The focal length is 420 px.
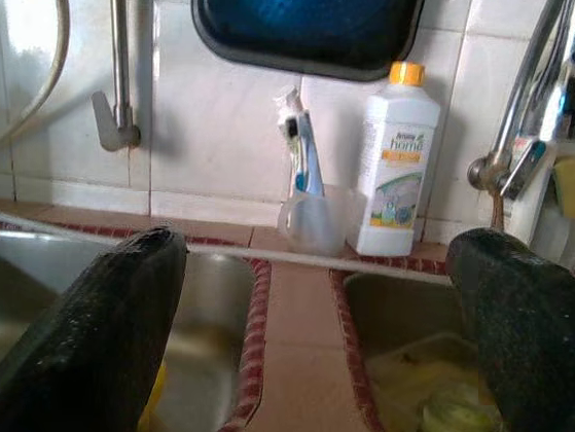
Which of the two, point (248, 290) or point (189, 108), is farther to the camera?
point (189, 108)

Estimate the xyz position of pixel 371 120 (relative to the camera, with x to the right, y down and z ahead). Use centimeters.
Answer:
(10.1, -11.4, 49.6)

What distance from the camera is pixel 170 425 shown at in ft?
1.334

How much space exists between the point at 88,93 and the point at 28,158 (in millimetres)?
128

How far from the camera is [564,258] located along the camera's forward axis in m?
0.518

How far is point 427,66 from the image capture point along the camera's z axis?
0.522 meters

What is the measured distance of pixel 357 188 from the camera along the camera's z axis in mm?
520

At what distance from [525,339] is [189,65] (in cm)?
52.6

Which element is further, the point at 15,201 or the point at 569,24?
the point at 15,201

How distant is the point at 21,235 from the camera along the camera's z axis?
1.609ft

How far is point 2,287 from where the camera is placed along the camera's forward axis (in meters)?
0.502

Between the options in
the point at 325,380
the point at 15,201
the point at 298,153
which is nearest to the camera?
the point at 325,380

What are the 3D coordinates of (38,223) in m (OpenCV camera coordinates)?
(-0.307, 0.009, 0.500)

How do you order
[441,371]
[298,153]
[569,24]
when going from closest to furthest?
[569,24], [298,153], [441,371]

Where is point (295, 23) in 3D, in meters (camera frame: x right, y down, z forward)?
(0.009, -0.219, 0.467)

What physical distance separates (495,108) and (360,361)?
15.70 inches

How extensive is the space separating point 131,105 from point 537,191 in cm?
51.4

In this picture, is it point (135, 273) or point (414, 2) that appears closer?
point (135, 273)

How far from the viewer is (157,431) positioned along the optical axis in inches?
15.65

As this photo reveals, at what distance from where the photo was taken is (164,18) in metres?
0.507

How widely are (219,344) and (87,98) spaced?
1.174 ft

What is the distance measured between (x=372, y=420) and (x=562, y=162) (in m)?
0.400

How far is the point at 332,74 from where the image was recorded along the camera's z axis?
0.516m
